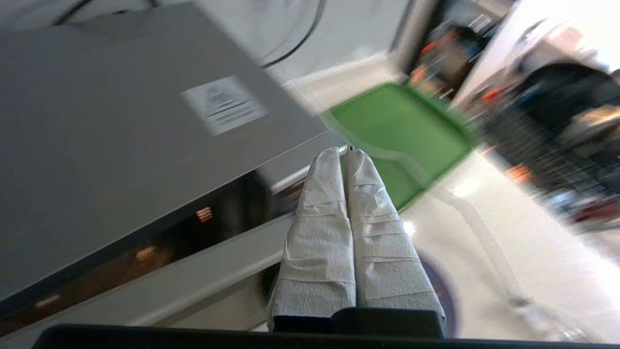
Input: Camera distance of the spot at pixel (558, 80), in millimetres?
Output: 1036
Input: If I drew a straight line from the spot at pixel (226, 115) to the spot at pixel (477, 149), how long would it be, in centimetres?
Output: 66.5
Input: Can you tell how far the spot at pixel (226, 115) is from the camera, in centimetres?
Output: 32.9
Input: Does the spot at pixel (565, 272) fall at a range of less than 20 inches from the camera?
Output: no
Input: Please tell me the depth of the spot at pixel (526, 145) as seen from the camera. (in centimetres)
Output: 103.3
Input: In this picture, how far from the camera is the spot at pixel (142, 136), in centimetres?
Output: 30.0
